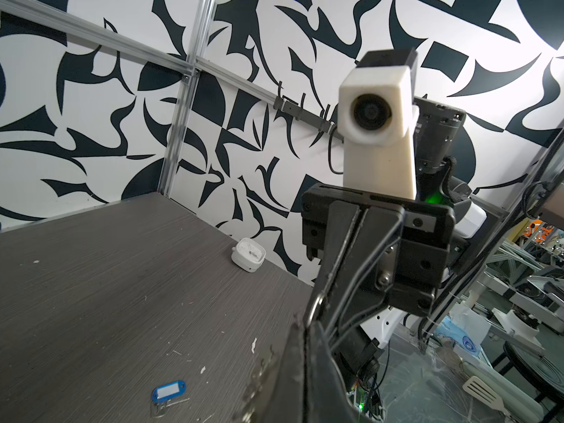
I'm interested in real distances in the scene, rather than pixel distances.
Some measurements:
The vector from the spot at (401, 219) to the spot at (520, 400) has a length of 81 cm.
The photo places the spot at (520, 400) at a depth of 56 cm.
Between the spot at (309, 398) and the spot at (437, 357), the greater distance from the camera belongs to the spot at (437, 357).
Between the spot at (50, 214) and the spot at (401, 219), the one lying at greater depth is the spot at (50, 214).
